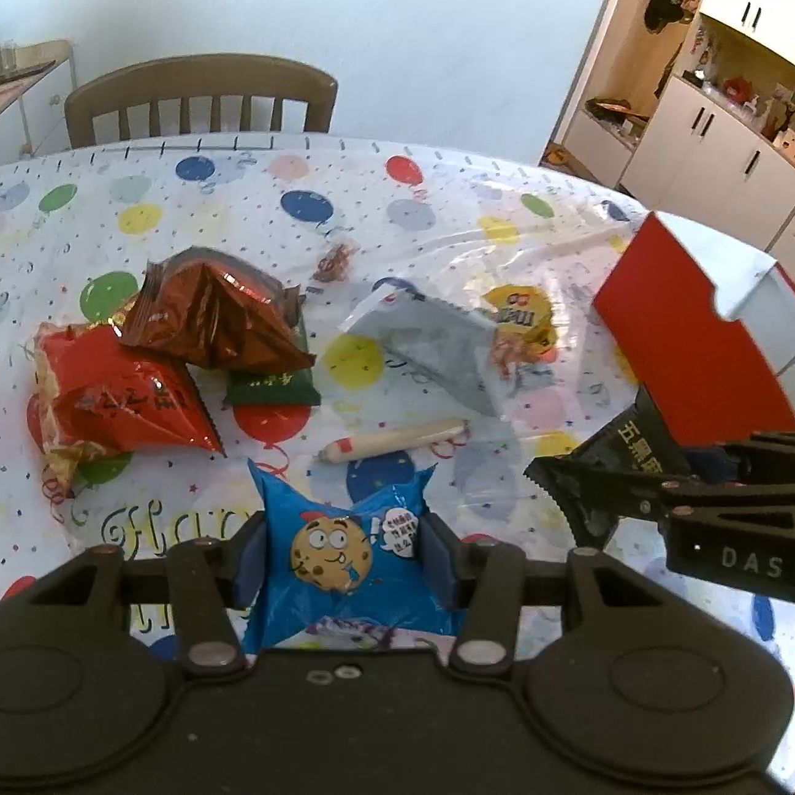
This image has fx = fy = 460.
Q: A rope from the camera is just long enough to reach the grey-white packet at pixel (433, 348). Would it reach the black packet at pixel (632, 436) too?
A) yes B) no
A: A
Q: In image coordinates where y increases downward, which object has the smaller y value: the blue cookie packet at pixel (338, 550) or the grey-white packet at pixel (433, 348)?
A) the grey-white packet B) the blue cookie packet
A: A
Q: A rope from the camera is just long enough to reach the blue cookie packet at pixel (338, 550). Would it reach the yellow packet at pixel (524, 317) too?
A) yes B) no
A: B
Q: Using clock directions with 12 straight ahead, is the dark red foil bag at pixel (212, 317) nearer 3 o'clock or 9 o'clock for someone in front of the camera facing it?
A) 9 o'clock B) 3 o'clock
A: B
